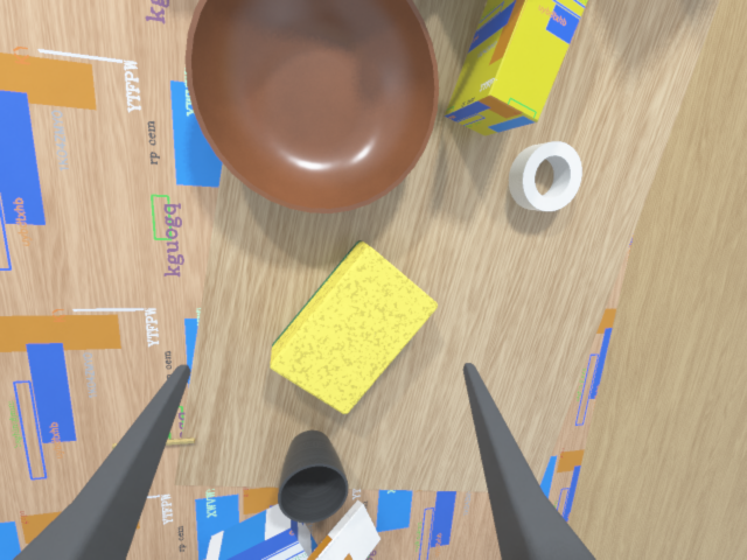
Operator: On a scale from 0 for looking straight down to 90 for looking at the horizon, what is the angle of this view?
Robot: Around 19 deg.
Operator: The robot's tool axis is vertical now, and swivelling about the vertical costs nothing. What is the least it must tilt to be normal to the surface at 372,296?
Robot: Around 0 deg.
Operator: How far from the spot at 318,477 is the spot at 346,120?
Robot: Around 280mm.
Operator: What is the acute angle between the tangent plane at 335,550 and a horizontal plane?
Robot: Around 30 deg.
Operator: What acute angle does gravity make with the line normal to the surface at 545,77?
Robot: Around 0 deg.
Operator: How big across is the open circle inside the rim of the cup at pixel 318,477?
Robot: Around 47mm.
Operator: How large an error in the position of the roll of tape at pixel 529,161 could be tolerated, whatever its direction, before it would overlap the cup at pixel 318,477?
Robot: Around 245mm.
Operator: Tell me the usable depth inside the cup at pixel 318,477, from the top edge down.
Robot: Around 41mm.
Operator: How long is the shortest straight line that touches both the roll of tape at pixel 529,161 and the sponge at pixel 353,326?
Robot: Around 107mm.
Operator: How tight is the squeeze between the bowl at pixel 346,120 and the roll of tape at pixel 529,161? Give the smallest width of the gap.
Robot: Around 87mm.
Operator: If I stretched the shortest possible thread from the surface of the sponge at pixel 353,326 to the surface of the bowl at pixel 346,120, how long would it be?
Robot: Around 28mm.
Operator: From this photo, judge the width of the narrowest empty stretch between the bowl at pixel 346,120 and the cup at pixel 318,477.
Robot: Around 175mm.
